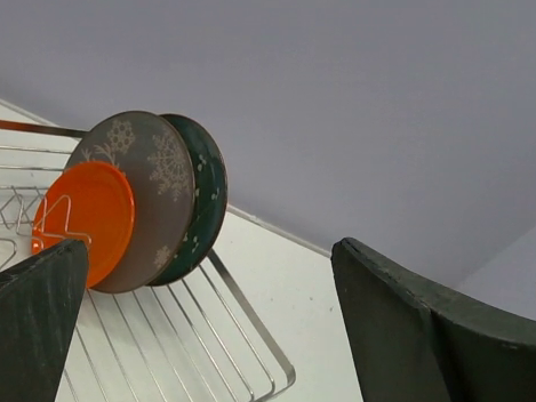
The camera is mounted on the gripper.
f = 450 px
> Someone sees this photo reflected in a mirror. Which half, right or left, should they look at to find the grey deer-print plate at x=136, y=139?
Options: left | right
right
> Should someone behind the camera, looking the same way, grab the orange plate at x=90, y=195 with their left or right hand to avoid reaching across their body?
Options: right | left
left
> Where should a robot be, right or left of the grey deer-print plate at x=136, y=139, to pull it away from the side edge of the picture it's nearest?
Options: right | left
right
